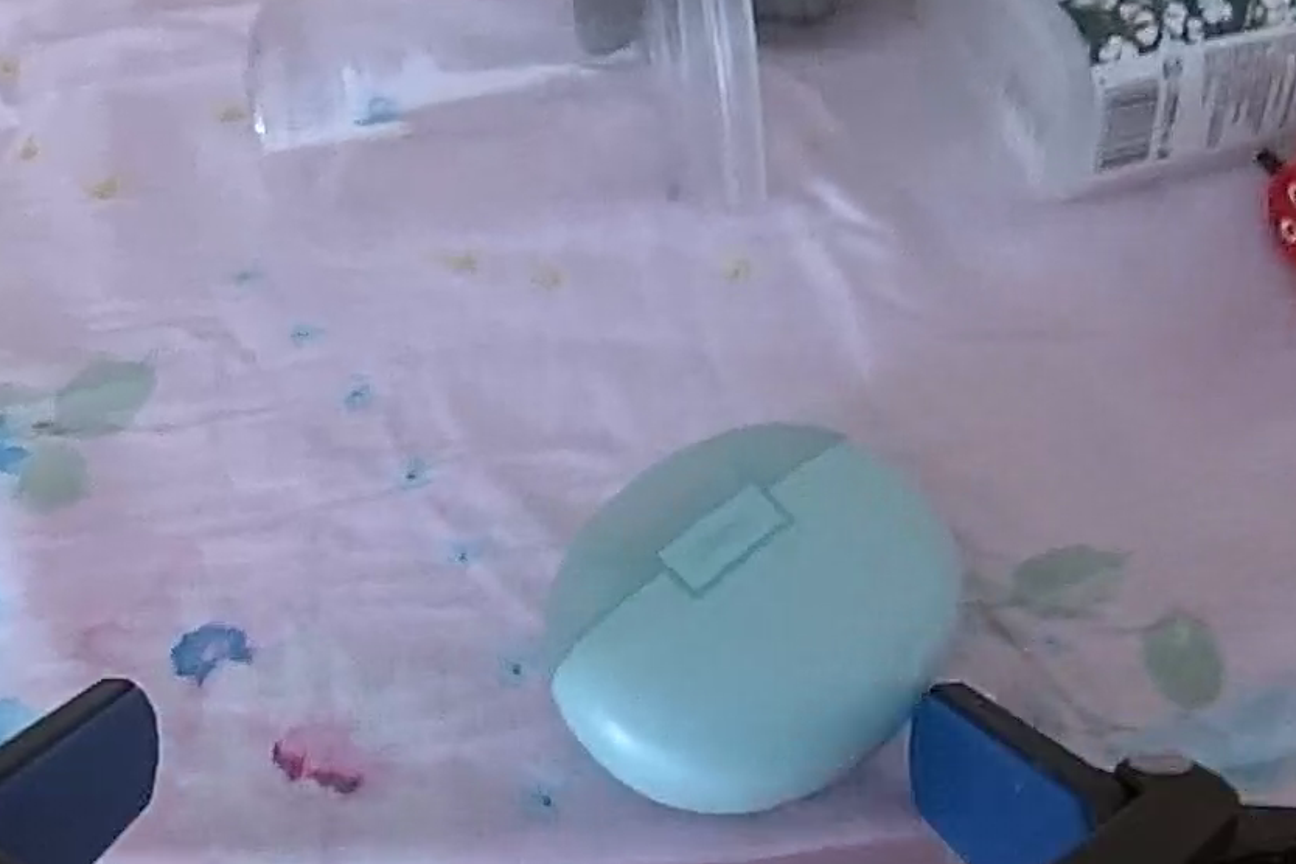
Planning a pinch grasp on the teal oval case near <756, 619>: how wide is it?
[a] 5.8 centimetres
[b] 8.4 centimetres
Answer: a
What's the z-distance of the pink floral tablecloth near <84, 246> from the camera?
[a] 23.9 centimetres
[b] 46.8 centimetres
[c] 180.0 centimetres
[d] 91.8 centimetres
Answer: a
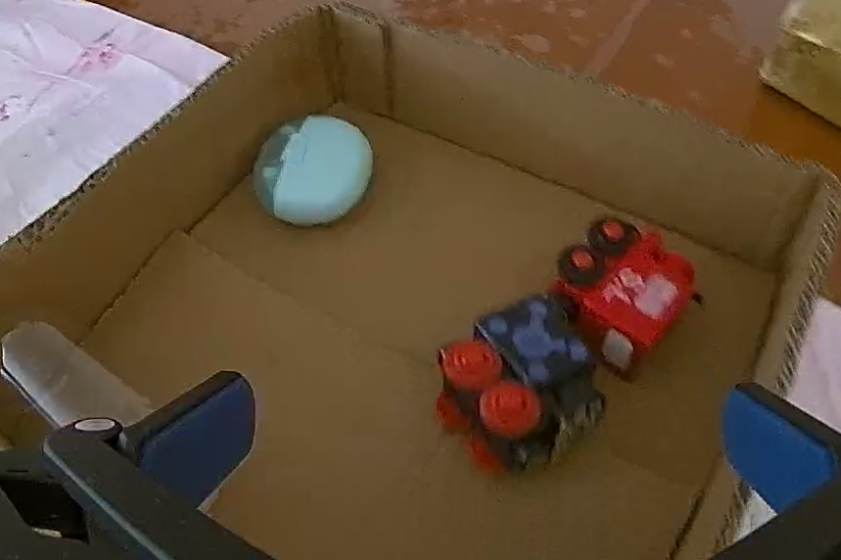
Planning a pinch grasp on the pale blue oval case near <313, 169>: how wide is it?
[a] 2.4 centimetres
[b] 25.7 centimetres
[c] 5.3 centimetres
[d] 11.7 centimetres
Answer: c
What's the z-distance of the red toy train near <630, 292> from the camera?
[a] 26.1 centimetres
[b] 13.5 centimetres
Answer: a
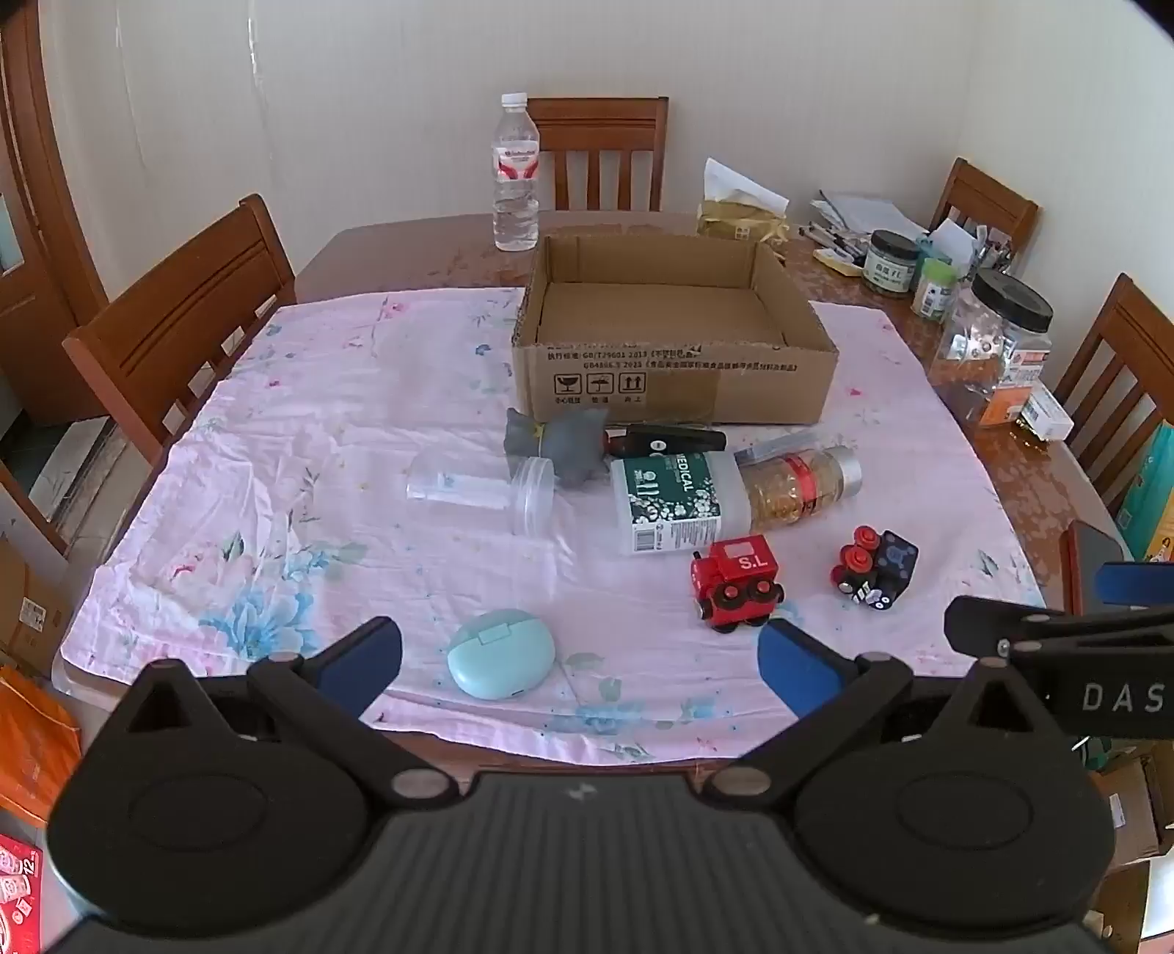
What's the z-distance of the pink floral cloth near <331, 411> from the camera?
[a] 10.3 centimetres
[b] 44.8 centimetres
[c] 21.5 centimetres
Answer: b
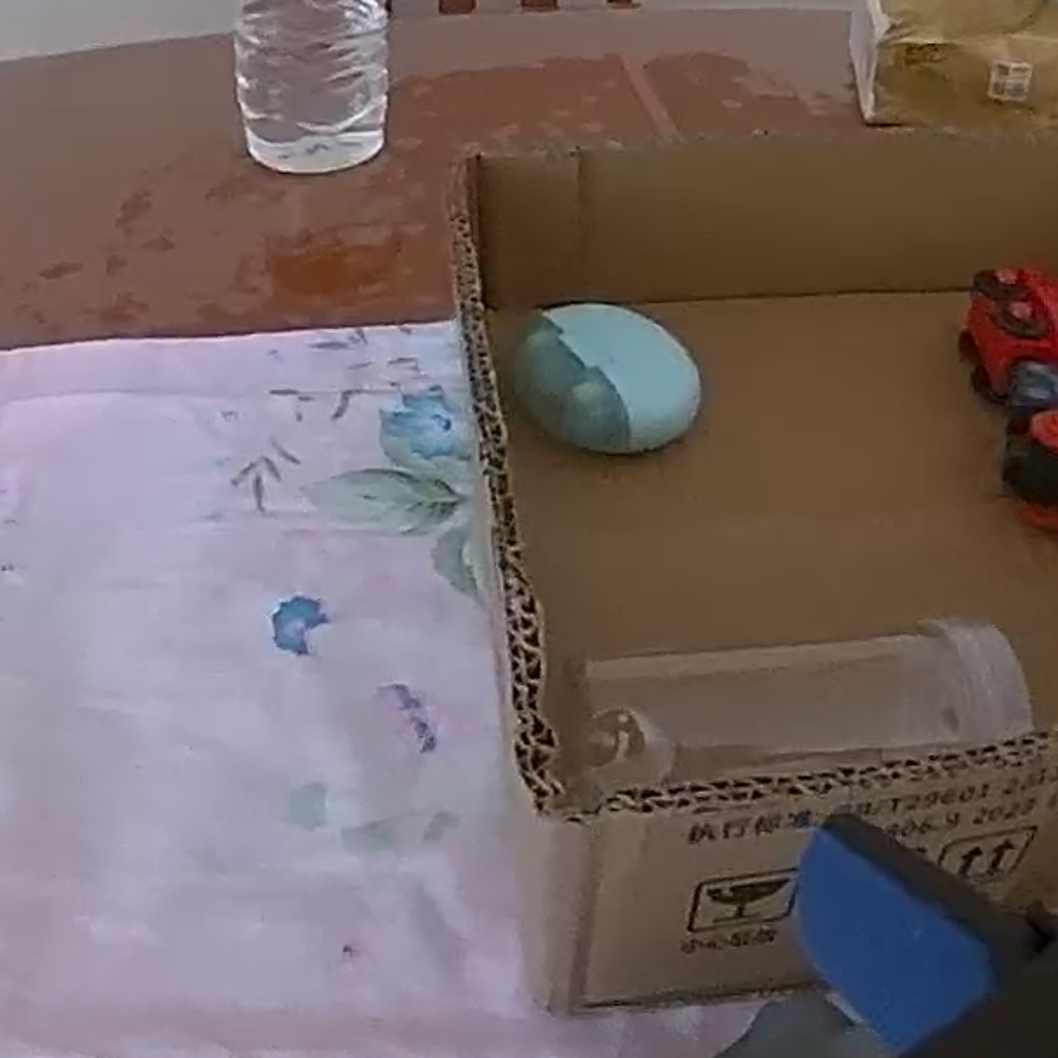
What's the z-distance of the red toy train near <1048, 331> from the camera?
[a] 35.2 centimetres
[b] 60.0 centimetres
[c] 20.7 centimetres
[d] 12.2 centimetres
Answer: a
